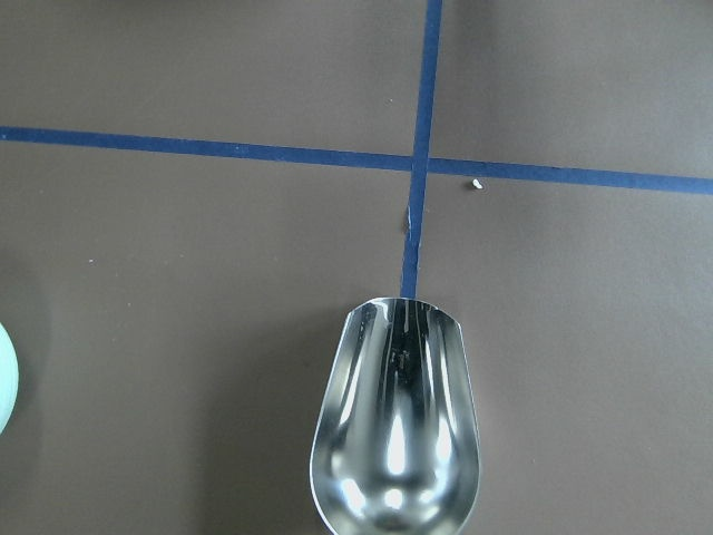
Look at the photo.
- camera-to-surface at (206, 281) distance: 345 millimeters
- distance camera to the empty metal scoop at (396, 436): 309 millimeters
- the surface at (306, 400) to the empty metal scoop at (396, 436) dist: 65 millimeters
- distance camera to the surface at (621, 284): 332 millimeters
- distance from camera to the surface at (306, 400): 337 millimeters
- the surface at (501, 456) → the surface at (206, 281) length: 224 millimeters
